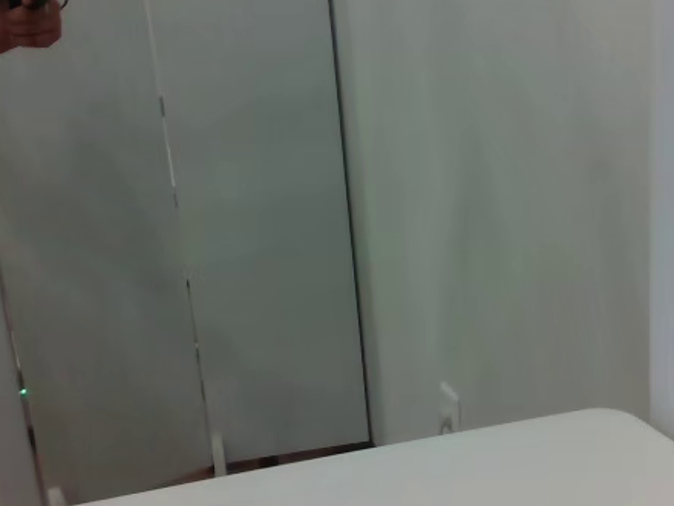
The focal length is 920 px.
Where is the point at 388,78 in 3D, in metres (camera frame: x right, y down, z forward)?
(0.071, -0.240, 1.280)

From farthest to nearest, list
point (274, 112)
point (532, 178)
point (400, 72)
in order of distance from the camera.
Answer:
point (274, 112), point (400, 72), point (532, 178)

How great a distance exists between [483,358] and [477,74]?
0.358 meters

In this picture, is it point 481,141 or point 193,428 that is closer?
point 481,141

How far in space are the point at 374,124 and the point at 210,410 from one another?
1.914ft

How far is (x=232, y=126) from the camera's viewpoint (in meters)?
1.476

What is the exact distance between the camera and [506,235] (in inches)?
41.79

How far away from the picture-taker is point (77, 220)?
1.480m

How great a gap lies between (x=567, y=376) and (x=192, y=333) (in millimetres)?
723

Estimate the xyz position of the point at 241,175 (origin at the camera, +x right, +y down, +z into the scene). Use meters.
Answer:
(-0.154, -0.125, 1.498)

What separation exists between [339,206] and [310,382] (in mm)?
318

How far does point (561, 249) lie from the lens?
0.963m

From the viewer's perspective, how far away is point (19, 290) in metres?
1.494

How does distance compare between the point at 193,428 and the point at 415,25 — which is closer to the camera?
the point at 415,25

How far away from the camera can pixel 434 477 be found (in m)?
0.680

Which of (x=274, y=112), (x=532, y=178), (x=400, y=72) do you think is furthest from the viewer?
(x=274, y=112)

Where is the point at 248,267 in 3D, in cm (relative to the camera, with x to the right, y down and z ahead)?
(-14.6, 2.4, 154.3)

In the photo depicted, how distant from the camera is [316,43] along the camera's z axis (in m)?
1.465

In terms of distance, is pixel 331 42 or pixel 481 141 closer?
pixel 481 141

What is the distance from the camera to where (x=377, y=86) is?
131.8 cm

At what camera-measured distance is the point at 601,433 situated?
28.84 inches

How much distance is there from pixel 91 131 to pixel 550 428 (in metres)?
0.945

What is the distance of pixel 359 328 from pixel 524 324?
550 millimetres
